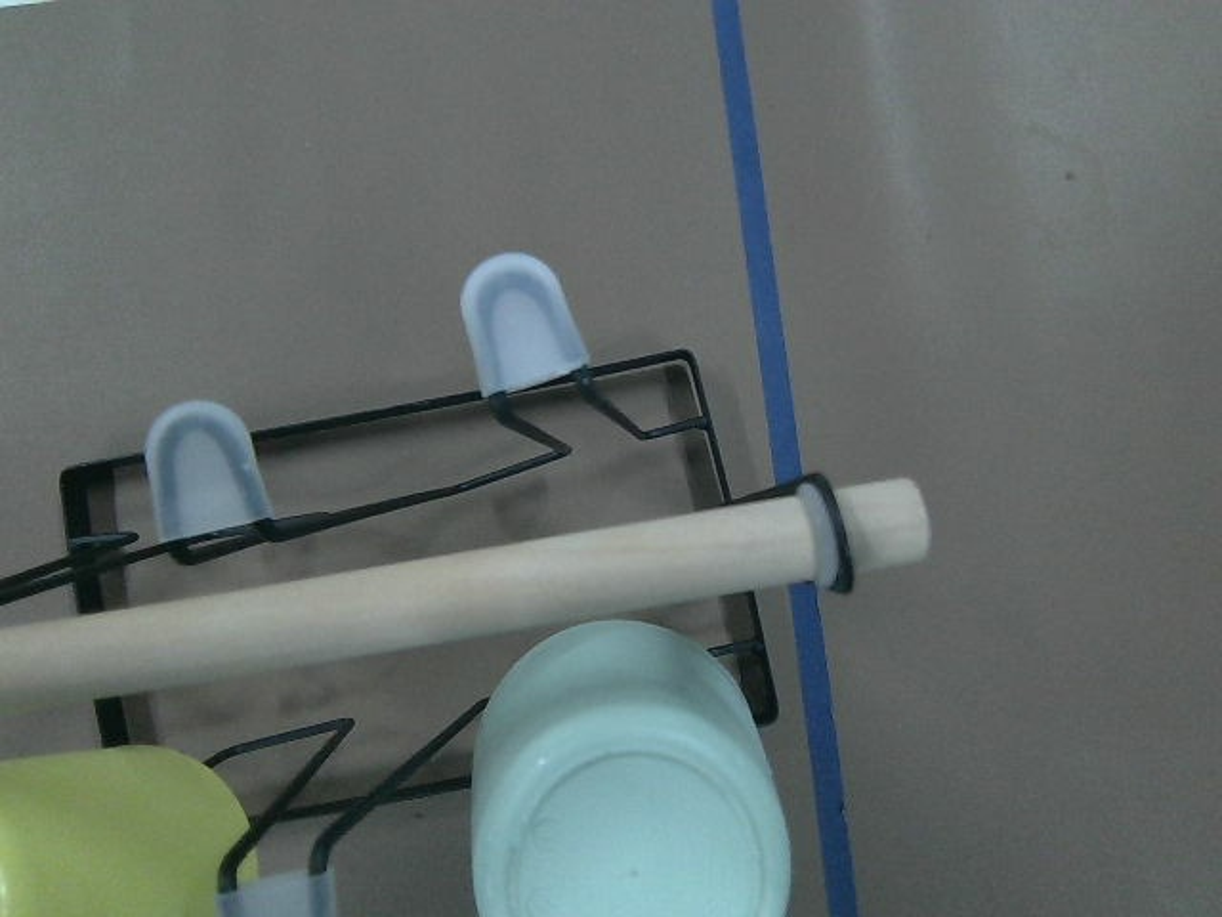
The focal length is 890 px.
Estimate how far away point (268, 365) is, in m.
0.33
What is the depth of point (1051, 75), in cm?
33.4
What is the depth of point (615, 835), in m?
0.16
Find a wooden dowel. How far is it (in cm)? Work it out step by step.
Pixel: (753, 545)
Edge pixels: (402, 565), (415, 646)
Size in the image = √((415 - 402)² + (646 - 565)²) = 82 px
Actual size ≈ 1.3 cm
Distance from the camera = focal length · actual size / size in the image = 890 · 1.3 / 82 = 14.1 cm
